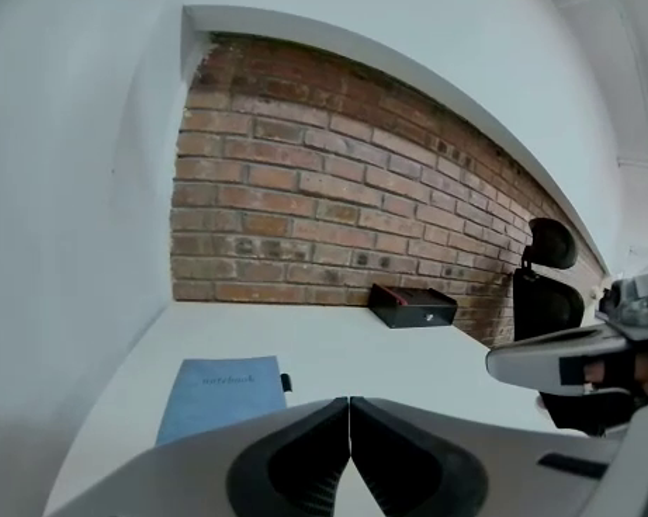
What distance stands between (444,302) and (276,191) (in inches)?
22.50

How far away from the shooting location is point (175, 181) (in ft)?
1.486

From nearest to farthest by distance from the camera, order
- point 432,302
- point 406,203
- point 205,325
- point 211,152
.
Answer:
point 205,325 < point 211,152 < point 432,302 < point 406,203

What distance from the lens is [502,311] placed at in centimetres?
88.9

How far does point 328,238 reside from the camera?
0.576 metres

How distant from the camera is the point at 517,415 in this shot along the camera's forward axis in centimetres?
21.1

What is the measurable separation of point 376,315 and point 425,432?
1.825ft

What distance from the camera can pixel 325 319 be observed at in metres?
0.516

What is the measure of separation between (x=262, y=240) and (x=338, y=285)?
9.59 inches

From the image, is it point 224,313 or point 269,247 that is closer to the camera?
point 224,313

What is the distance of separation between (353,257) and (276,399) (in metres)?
0.441

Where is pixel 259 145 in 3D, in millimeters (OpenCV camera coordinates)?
(-157, -275, 491)

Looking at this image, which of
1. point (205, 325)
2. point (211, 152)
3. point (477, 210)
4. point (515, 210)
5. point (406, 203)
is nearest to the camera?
point (205, 325)

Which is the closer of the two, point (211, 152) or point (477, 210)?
point (211, 152)

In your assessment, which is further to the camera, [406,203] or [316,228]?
[406,203]

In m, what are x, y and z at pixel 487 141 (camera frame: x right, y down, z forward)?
(0.620, -0.491, 0.665)

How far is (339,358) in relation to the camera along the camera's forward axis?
35.6cm

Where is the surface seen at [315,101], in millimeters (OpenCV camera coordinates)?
(-28, -406, 502)

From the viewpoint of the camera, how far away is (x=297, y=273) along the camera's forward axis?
56.9 centimetres

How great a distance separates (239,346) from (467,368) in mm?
465

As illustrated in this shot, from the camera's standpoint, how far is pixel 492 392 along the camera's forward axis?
0.274 m

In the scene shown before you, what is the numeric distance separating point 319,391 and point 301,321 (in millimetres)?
229

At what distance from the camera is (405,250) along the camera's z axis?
0.649 m
